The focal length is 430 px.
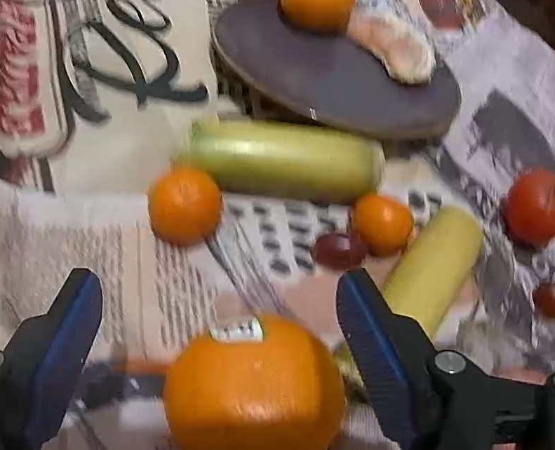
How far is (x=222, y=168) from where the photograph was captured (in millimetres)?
221

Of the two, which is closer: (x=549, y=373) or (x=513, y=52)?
(x=549, y=373)

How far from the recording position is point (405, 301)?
0.619 feet

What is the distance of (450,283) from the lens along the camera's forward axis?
197 mm

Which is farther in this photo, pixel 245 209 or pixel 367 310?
pixel 245 209

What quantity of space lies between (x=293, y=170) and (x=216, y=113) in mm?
74

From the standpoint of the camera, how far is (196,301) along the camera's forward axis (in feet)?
0.656

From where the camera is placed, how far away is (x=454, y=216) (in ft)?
0.716

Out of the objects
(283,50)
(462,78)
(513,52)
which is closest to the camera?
(283,50)

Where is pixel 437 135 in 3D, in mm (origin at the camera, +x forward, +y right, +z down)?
(290, 116, -60)

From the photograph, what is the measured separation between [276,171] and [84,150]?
0.374 ft

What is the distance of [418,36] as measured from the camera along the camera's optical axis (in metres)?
0.319

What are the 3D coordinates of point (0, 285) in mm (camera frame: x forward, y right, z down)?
(165, -123, 32)

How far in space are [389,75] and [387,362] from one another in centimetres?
28.2

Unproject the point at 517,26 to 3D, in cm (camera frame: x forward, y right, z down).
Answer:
(41.4, 29.3, -21.8)

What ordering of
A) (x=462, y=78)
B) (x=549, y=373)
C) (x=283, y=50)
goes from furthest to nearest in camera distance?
1. (x=462, y=78)
2. (x=283, y=50)
3. (x=549, y=373)

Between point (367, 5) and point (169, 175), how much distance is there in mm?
288

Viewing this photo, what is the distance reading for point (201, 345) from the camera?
0.145m

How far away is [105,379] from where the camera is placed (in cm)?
16.5

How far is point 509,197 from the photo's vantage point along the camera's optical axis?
26.0cm

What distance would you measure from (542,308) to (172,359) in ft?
0.711

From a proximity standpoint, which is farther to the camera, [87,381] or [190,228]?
[190,228]
